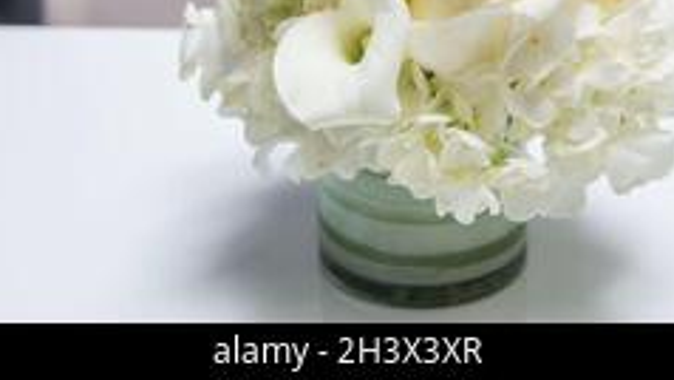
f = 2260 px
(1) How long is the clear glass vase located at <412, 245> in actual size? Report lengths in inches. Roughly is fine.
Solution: 4 in.
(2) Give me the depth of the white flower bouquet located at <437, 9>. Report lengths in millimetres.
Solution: 932 mm.
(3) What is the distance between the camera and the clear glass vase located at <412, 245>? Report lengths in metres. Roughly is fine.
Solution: 0.98 m.
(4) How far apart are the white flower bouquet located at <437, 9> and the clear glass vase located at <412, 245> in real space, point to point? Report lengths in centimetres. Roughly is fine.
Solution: 12 cm.
